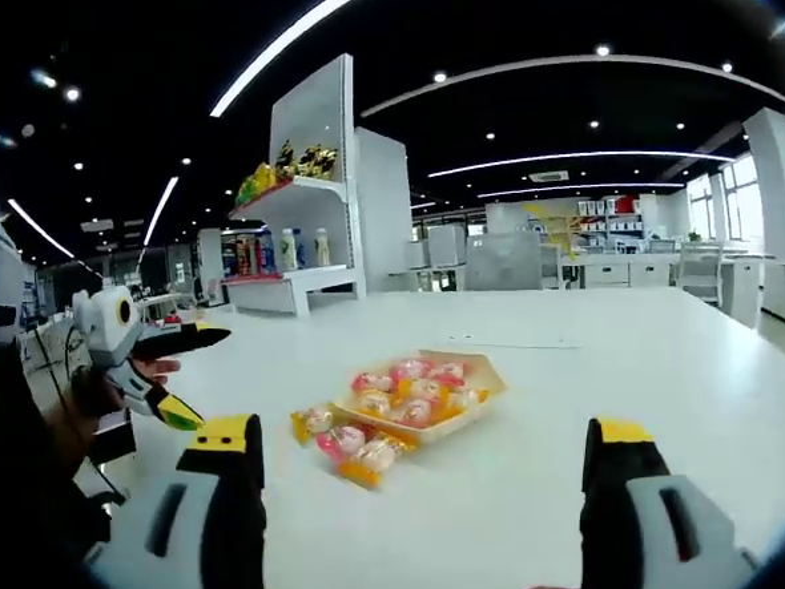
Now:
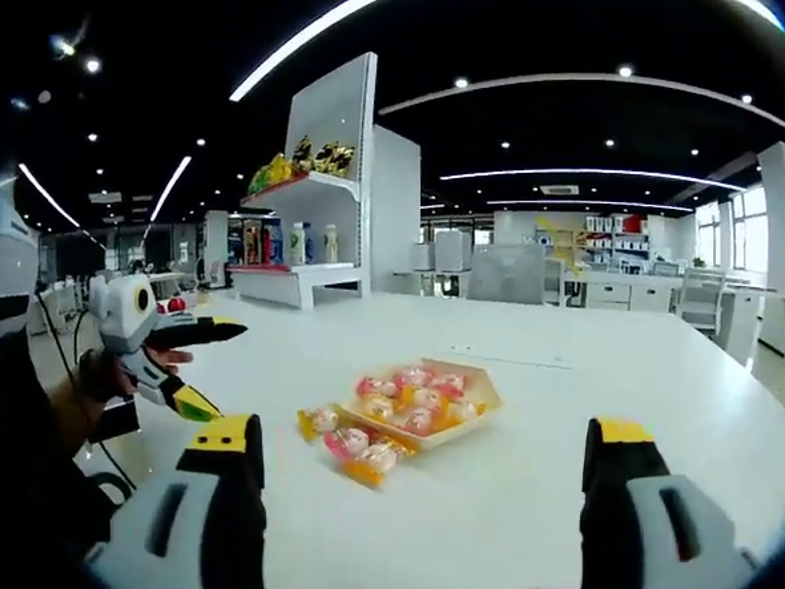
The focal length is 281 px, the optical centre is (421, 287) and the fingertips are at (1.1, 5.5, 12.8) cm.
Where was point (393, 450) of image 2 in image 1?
[390, 446]
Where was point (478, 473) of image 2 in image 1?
[483, 464]
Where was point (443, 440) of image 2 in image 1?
[444, 433]
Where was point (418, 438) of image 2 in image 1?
[417, 430]
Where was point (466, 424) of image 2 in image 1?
[467, 413]
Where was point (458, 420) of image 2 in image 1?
[459, 409]
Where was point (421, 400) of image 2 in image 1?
[418, 392]
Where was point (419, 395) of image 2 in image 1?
[417, 386]
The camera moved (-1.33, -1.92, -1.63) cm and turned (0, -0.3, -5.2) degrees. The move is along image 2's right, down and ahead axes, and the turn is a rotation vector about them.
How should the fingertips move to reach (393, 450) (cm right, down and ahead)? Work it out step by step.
In image 1: (390, 446)
Lens distortion: too large to triangulate
Depth by eye ≈ 25.0 cm
Right of the camera ≈ -2.8 cm
Down from the camera ≈ 16.5 cm
Offset = (right, down, depth) - fingertips = (-2.8, 16.5, 25.0) - (1.1, 5.5, 12.8) = (-3.9, 11.0, 12.2) cm
Between the fingers? no
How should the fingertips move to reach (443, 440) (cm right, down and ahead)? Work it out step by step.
In image 1: (444, 433)
Lens distortion: too large to triangulate
Depth by eye ≈ 26.8 cm
Right of the camera ≈ 2.4 cm
Down from the camera ≈ 16.4 cm
Offset = (right, down, depth) - fingertips = (2.4, 16.4, 26.8) - (1.1, 5.5, 12.8) = (1.3, 10.9, 14.0) cm
Between the fingers? no
